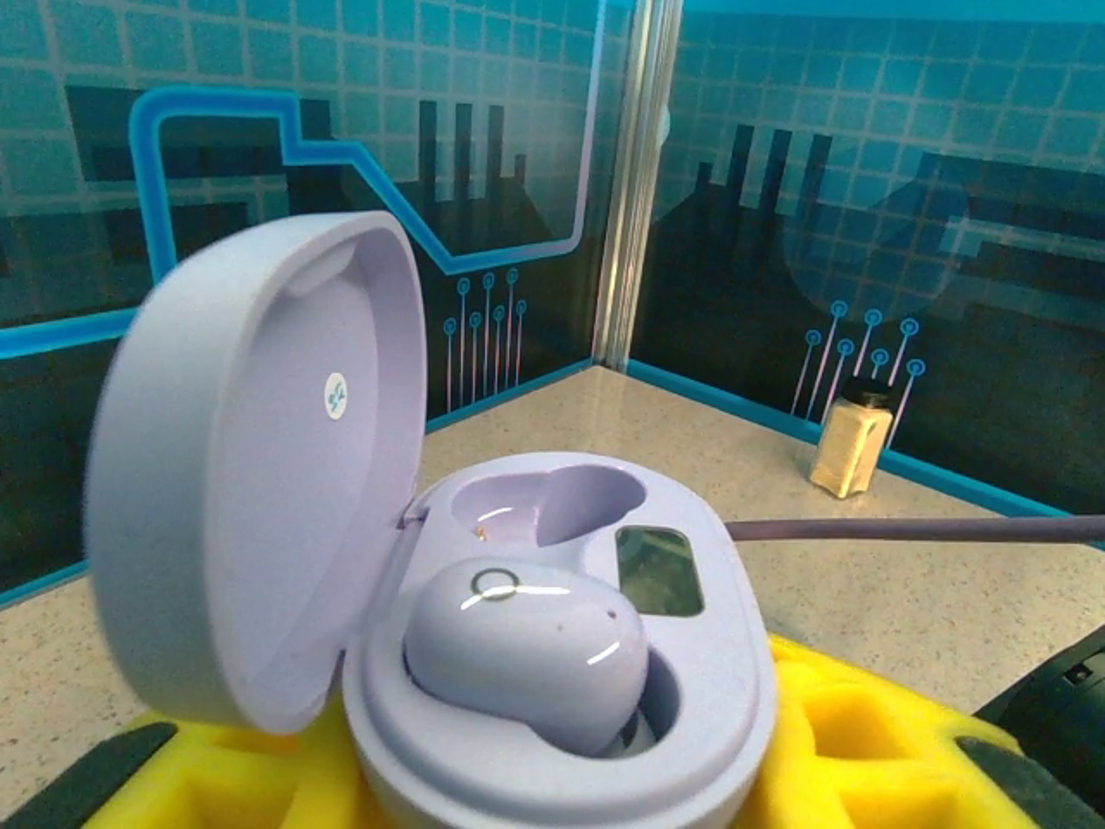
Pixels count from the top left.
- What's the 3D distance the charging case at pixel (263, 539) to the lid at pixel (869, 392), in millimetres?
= 602
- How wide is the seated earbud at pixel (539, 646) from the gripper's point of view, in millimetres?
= 13
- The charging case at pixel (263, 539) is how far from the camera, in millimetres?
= 64
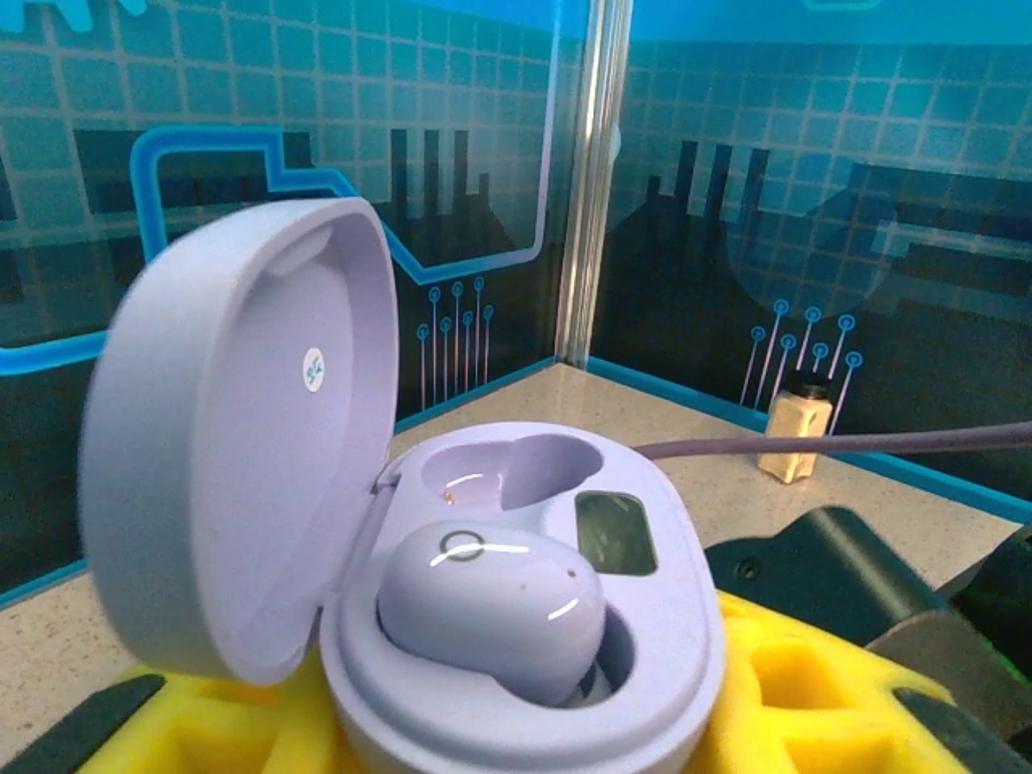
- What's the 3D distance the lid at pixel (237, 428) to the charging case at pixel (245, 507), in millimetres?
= 8
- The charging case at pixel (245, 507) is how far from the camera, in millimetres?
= 63
